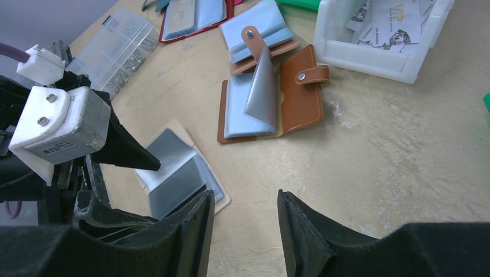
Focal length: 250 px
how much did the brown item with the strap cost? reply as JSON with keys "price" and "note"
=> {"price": null, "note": "can't tell the price from the photo"}
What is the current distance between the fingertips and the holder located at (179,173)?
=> approx. 8.7 inches
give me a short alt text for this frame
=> Wrist-camera view of black gripper fingers over a tan tabletop with pale blue and brown items and some bins.
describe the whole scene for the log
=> A tan tabletop is seen from above, with black gripper fingers at the bottom edge and white and black hardware on the left. Pale blue-grey flat items, some with brown backing, lie around the table. There's a clear plastic container at upper left and a white bin with printed material inside at upper right.
